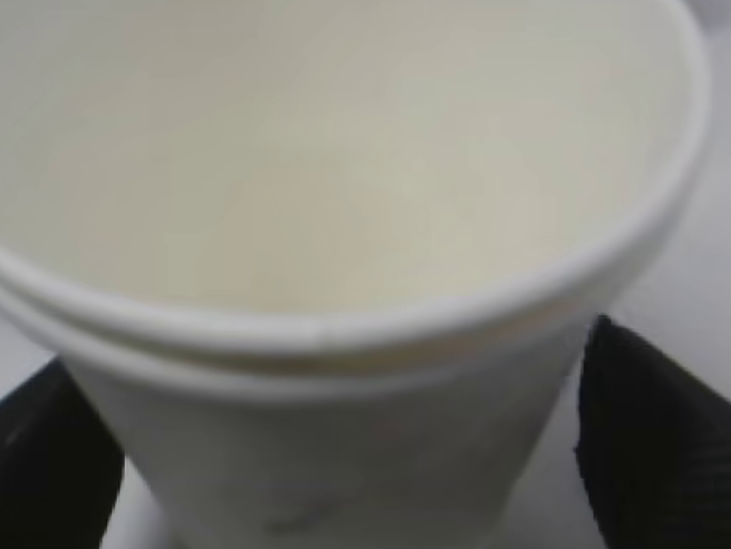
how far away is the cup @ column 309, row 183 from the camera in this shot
The cup @ column 309, row 183 sits about 12.9 cm away.

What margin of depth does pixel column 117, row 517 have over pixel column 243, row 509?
About 5.2 cm further away.

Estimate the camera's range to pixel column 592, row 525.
That's 13.5 cm.

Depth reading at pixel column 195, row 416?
I'd estimate 6.7 cm.

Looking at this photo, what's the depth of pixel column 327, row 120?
Its depth is about 12.3 cm.

